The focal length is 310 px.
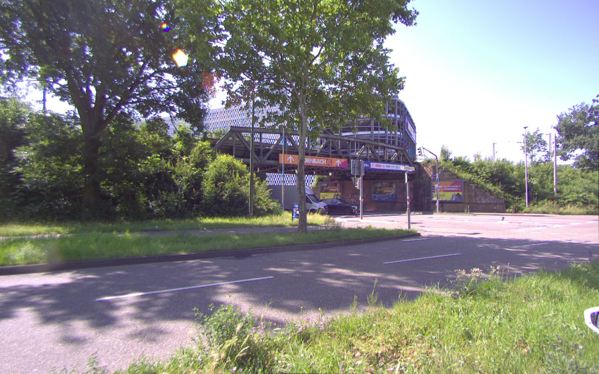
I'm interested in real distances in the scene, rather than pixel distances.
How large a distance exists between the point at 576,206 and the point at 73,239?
1911 inches

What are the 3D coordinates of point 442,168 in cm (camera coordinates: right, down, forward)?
(1887, -273, 4125)

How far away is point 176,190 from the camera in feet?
66.3

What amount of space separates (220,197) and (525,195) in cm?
3870

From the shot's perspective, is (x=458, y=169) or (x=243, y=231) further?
(x=458, y=169)

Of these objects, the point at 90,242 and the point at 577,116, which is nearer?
the point at 90,242

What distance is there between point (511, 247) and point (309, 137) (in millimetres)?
9055

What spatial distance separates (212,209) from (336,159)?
1939 cm

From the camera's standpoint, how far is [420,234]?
13.7 metres

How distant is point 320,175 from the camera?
161ft

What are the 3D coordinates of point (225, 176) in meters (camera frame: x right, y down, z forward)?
(-5.64, -0.91, 22.63)

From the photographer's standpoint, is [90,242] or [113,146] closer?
[90,242]

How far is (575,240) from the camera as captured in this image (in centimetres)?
1163

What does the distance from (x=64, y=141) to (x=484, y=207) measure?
139 feet

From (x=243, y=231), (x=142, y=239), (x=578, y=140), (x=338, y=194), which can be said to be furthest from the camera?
(x=578, y=140)

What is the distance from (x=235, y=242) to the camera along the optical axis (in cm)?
962

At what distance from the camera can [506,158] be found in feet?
162

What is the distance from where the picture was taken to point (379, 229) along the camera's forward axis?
13.0m

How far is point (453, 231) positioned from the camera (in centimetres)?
1549

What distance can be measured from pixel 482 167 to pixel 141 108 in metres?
42.0

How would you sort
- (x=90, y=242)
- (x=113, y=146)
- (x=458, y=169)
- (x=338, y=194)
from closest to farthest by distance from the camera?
(x=90, y=242)
(x=113, y=146)
(x=458, y=169)
(x=338, y=194)

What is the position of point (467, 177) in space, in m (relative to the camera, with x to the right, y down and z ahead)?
(21.74, -1.53, 40.21)

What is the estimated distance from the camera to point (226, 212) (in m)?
20.7
